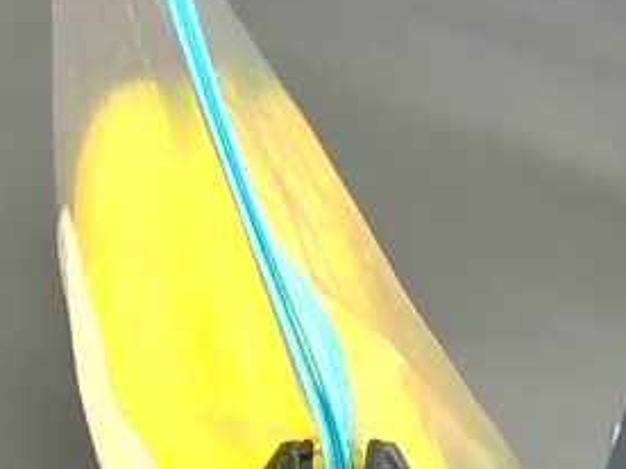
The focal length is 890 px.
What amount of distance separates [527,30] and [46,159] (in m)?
0.25

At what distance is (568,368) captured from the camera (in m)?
0.40

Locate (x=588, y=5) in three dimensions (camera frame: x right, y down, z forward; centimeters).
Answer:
(14.6, -12.0, 48.2)

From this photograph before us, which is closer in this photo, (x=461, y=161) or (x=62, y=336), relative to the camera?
(x=62, y=336)

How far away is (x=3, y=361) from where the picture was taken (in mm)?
377

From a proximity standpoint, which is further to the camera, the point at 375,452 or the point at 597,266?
the point at 597,266

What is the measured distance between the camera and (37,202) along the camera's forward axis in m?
0.41

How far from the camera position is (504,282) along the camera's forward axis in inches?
16.27

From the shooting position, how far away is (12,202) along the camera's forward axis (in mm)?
408

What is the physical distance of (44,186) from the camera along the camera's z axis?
16.22 inches

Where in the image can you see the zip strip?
[255,214]

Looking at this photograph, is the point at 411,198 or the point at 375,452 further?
the point at 411,198

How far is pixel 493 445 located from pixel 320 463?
0.27 meters

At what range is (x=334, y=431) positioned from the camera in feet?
0.43

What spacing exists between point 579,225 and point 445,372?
10.5 cm

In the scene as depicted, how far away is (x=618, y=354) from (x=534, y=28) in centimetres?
17.7

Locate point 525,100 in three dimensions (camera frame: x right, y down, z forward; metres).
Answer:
(0.107, -0.066, 0.454)

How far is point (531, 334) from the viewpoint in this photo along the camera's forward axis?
1.326ft
